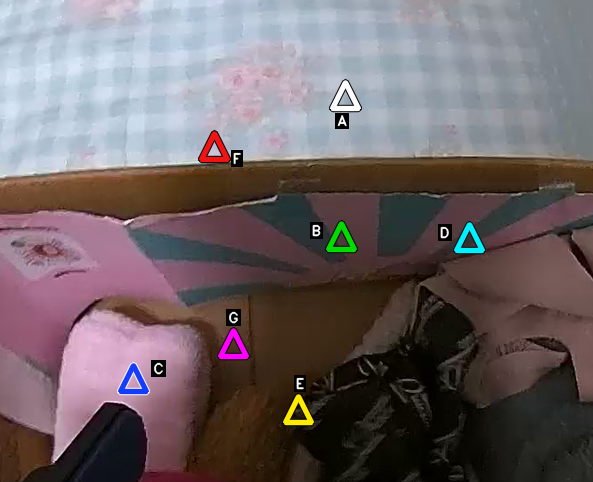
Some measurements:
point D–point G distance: 98 mm
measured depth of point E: 164 mm
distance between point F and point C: 106 mm
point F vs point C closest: Point C
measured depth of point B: 159 mm
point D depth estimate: 162 mm
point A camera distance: 237 mm
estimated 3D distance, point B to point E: 55 mm
